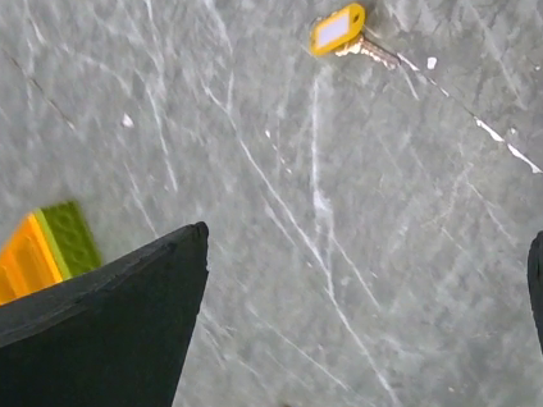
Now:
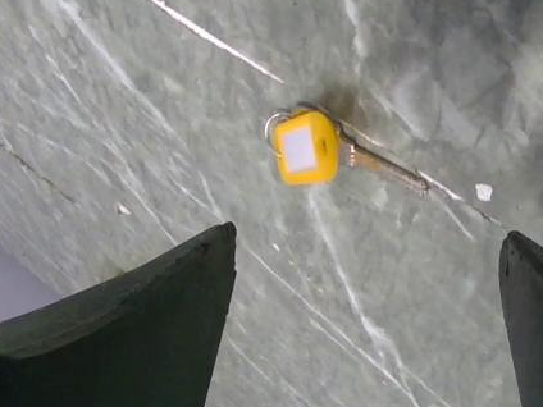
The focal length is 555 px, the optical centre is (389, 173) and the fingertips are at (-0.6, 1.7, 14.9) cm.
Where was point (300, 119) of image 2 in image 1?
[339, 12]
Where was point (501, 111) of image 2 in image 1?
[451, 11]
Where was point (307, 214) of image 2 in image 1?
[308, 97]
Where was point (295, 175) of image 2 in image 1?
[325, 45]
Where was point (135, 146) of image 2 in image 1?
[181, 55]
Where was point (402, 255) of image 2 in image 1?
[367, 120]
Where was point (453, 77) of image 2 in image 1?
out of view
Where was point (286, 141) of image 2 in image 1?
[321, 30]
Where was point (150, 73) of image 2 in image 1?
out of view
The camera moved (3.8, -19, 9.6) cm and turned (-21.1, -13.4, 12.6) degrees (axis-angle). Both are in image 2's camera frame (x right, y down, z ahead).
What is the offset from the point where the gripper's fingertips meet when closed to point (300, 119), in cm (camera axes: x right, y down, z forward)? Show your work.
Match in image 1: (339, 12)
Lens distortion: small
With the camera's turn undone = (339, 12) rotated by (21.1, 13.4, -12.6) degrees = (406, -244)
Disparity in y = -244 - 119 = -363 px
Pixels from centre = -244 - 173 = -417 px
Depth = (focal length * move down - pixels from centre * move ahead) / disparity = (555 * (-19) - (-417) * 9.6) / (-363) = (-10545 - (-4003.2)) / (-363) = -6541.8 / (-363) = 18.0 cm
Right of the camera = (x - centre x) * depth / focal length = (300 - 389) * 18.0 / 555 = -2.9 cm
Down from the camera = (y - centre y) * depth / focal length = (119 - 173) * 18.0 / 555 = -1.8 cm
From the fingertips = (right, down, depth) - fingertips = (-2.9, -1.8, 18.0) - (-0.6, 1.7, 14.9) = (-2.3, -3.5, 3.1) cm
Between the fingers? no
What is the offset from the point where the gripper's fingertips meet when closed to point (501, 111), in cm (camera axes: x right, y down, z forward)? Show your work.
Match in image 1: (451, 11)
Lens distortion: small
With the camera's turn undone = (451, 11) rotated by (21.1, 13.4, -12.6) degrees = (543, -298)
Disparity in y = -298 - 111 = -409 px
Pixels from centre = -298 - 173 = -471 px
Depth = (focal length * move down - pixels from centre * move ahead) / disparity = (555 * (-19) - (-471) * 9.6) / (-409) = (-10545 - (-4521.6)) / (-409) = -6023.4 / (-409) = 14.7 cm
Right of the camera = (x - centre x) * depth / focal length = (501 - 389) * 14.7 / 555 = 3.0 cm
Down from the camera = (y - centre y) * depth / focal length = (111 - 173) * 14.7 / 555 = -1.6 cm
From the fingertips = (right, down, depth) - fingertips = (3.0, -1.6, 14.7) - (-0.6, 1.7, 14.9) = (3.6, -3.3, -0.2) cm
Between the fingers? no
